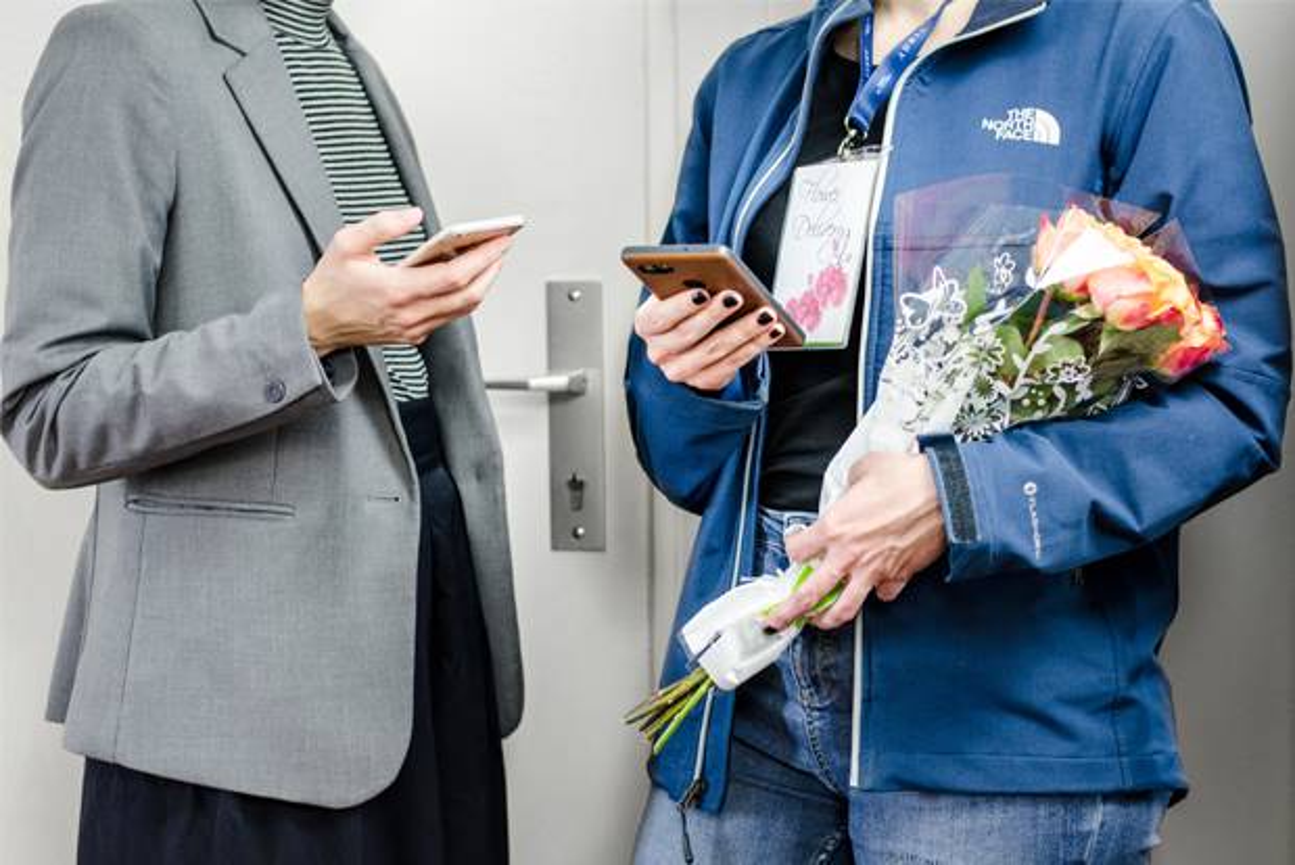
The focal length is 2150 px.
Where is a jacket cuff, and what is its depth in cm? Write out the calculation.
Location: (959, 510)
Opposite edges: (940, 437), (976, 575)
Size in pixels = sqrt((976 - 940)^2 + (575 - 437)^2) = 143 px
Real size ≈ 10.2 cm
Depth = focal length * real size / size in pixels = 2150 * 10.2 / 143 = 153.4 cm
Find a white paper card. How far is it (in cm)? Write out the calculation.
Location: (826, 247)
Opposite edges: (811, 347), (838, 161)
Size in pixels = sqrt((838 - 811)^2 + (347 - 161)^2) = 188 px
Real size ≈ 14.5 cm
Depth = focal length * real size / size in pixels = 2150 * 14.5 / 188 = 165.8 cm
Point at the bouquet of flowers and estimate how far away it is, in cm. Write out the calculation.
Location: (982, 364)
Opposite edges: (627, 719), (1137, 209)
Size in pixels = sqrt((1137 - 627)^2 + (719 - 209)^2) = 721 px
Real size ≈ 51.7 cm
Depth = focal length * real size / size in pixels = 2150 * 51.7 / 721 = 154.2 cm
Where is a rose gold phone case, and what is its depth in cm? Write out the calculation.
Location: (709, 278)
Opposite edges: (625, 247), (803, 331)
Size in pixels = sqrt((803 - 625)^2 + (331 - 247)^2) = 197 px
Real size ≈ 14.3 cm
Depth = focal length * real size / size in pixels = 2150 * 14.3 / 197 = 156.1 cm
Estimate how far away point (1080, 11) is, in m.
1.637
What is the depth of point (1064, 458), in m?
1.551
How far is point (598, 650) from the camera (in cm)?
220.0
